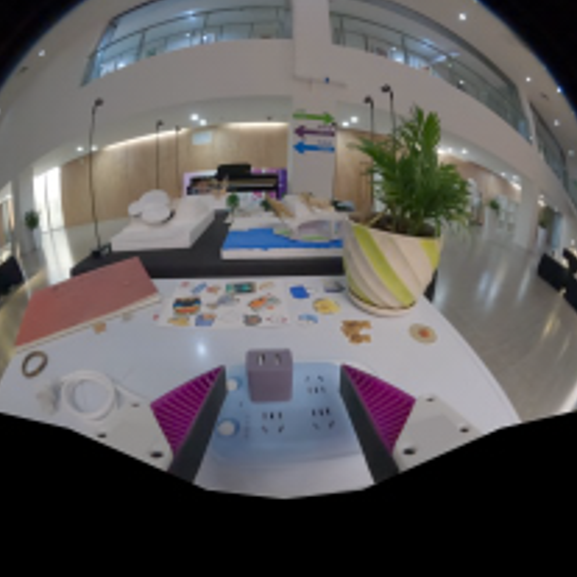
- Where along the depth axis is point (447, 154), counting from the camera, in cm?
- 444 centimeters
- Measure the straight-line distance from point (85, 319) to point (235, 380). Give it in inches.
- 13 inches
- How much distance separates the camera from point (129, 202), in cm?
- 471 centimeters
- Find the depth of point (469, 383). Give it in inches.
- 10 inches
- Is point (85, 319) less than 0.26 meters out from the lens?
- No
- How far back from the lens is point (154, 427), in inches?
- 3 inches
